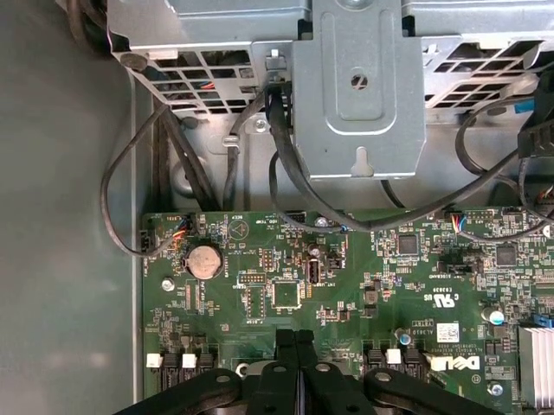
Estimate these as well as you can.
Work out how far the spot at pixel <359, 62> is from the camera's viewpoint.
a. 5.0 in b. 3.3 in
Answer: a
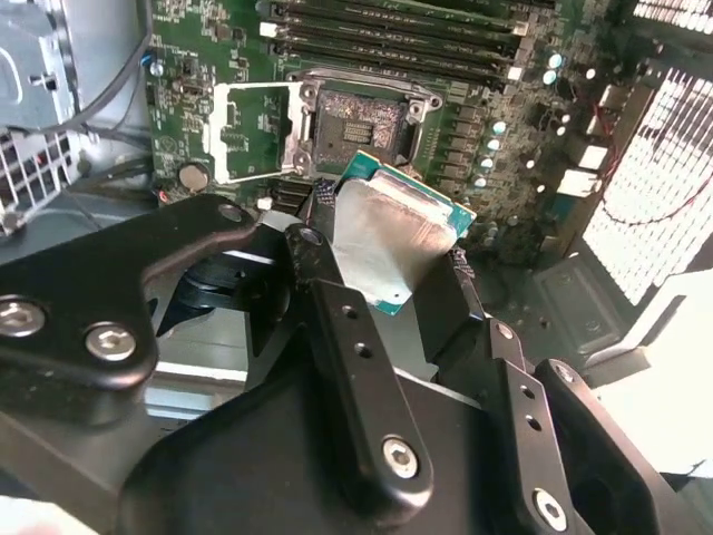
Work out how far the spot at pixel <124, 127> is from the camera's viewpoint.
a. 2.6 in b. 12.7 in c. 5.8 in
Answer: b
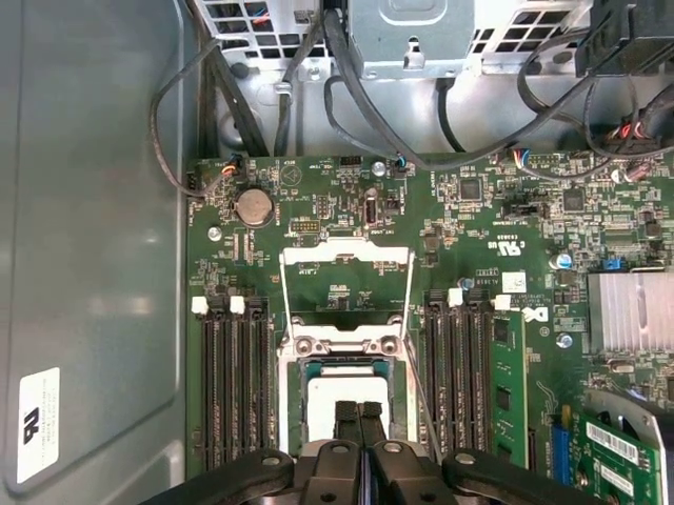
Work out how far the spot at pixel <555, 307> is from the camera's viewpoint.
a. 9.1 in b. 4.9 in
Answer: a
